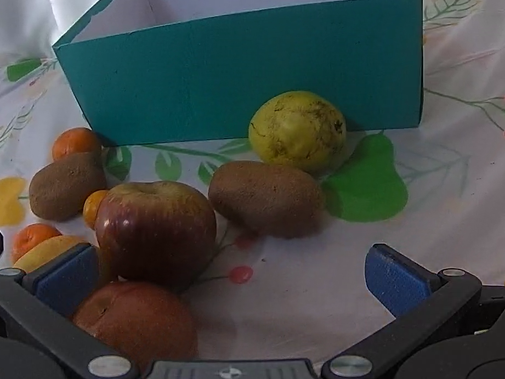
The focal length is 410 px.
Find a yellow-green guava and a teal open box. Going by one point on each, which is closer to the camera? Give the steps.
Yellow-green guava: at (296, 124), depth ~ 25.3 cm
Teal open box: at (251, 66), depth ~ 28.4 cm
Depths: 25.3 < 28.4
Closer: yellow-green guava
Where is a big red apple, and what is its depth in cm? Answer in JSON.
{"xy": [155, 230], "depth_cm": 20.0}
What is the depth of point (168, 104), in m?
0.322
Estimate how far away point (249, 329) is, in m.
0.208
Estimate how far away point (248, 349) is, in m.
0.199
